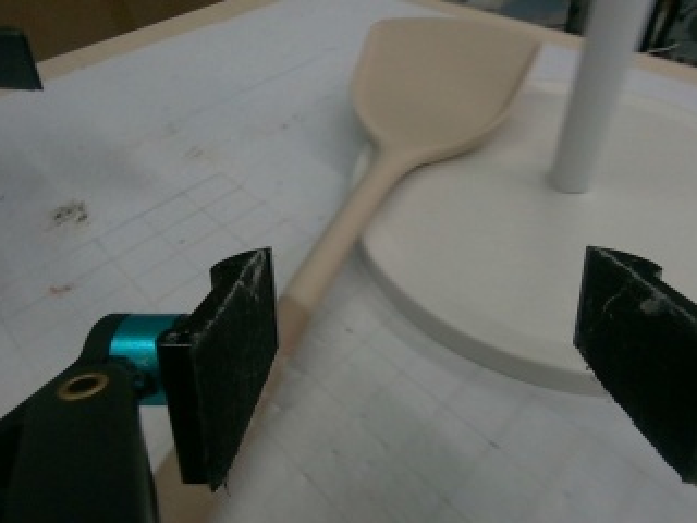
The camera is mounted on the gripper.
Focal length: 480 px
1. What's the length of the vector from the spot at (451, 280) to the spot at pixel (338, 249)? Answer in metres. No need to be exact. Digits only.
0.05
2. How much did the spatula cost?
I can't tell from the photo.
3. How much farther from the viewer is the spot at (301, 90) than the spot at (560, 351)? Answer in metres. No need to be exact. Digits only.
0.17
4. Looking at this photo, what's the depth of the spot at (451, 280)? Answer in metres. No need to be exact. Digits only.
0.18
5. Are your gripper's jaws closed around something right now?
No, they're open and empty.
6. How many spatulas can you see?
I can see one spatula.
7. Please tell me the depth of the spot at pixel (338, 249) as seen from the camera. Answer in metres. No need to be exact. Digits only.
0.20
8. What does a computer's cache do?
It keeps recently or frequently used data close at hand so it can be accessed faster.
